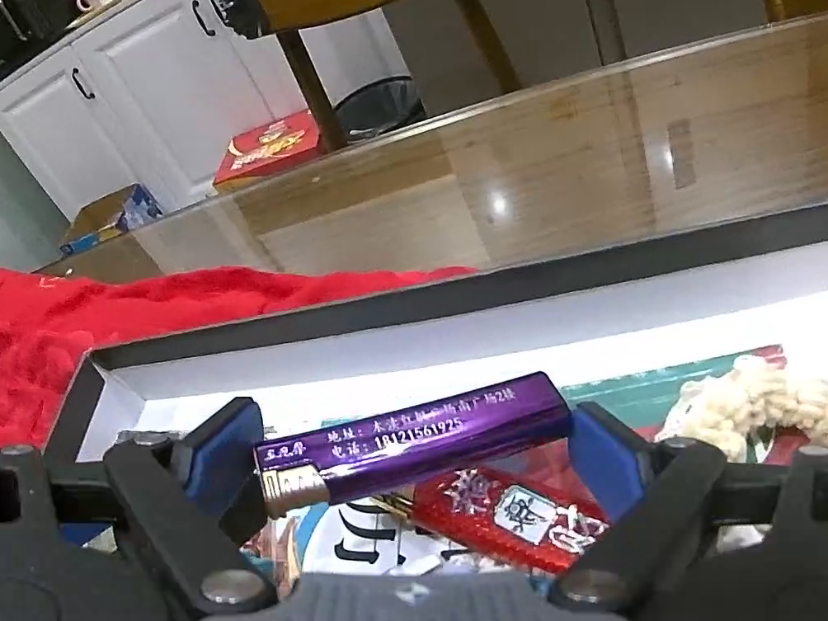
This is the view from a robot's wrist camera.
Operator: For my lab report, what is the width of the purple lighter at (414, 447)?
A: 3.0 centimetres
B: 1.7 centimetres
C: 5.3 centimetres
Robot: B
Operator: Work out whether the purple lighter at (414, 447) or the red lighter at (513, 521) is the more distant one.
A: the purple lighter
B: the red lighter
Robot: B
